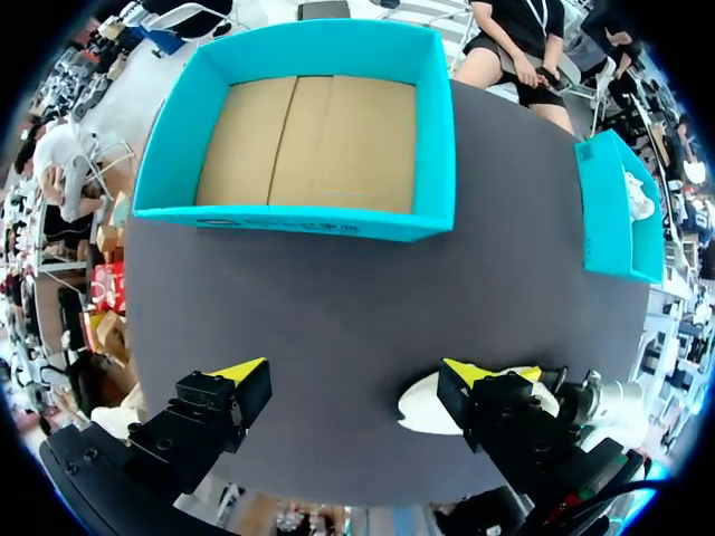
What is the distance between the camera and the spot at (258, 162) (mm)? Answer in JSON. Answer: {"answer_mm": 318}
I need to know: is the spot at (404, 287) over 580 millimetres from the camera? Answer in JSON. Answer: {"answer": false}
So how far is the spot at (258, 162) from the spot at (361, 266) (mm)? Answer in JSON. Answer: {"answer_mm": 228}
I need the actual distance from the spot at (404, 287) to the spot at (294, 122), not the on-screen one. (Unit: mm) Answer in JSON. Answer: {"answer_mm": 313}
